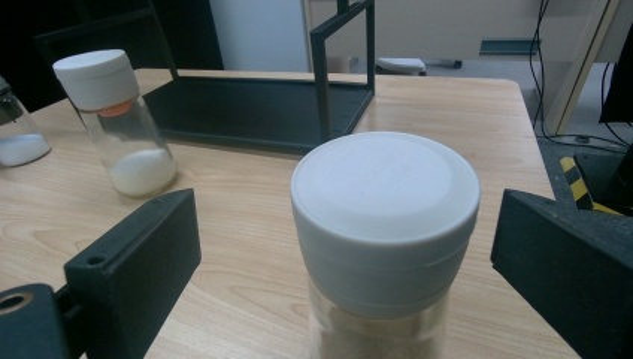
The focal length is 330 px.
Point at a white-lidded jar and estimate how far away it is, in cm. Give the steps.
Location: (385, 186)
Edges: (300, 244), (466, 244)
Apparent size = 466 − 300 = 166 px
Real size ≈ 5.0 cm
Depth = focal length × real size ÷ apparent size = 330 × 5.0 ÷ 166 = 9.9 cm
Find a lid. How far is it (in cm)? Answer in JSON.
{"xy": [96, 74], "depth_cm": 27.9}
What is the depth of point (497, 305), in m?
0.220
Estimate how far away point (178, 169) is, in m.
0.397
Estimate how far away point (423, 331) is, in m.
0.117
